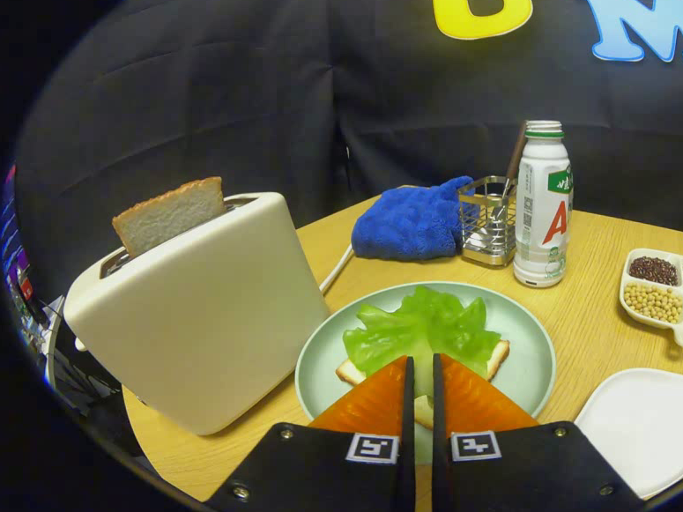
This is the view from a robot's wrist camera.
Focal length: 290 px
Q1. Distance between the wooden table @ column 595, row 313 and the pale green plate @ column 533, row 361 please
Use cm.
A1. Around 11.8 cm.

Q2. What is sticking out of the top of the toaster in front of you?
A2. A slice of bread

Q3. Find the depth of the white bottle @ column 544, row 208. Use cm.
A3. The white bottle @ column 544, row 208 sits about 22.9 cm away.

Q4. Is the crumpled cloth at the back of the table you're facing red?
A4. No, it's blue.

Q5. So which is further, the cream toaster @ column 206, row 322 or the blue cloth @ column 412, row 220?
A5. My answer is the blue cloth.

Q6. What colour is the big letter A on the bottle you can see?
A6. The letter A is red.

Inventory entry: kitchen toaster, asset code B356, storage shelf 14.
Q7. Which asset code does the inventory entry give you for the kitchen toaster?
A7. The asset code for the kitchen toaster is B356.

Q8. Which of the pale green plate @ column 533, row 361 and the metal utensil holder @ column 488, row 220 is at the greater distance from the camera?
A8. The metal utensil holder is the more distant one.

